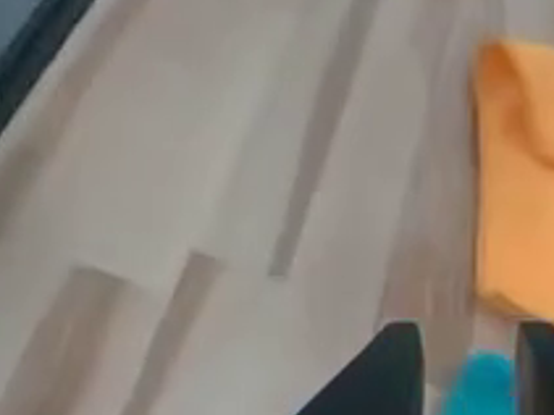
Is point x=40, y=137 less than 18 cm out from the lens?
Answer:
Nope.
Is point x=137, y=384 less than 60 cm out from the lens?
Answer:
Yep.
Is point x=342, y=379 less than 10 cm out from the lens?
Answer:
Yep.
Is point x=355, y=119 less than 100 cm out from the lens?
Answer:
Yep.
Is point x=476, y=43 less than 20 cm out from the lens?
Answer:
Nope.
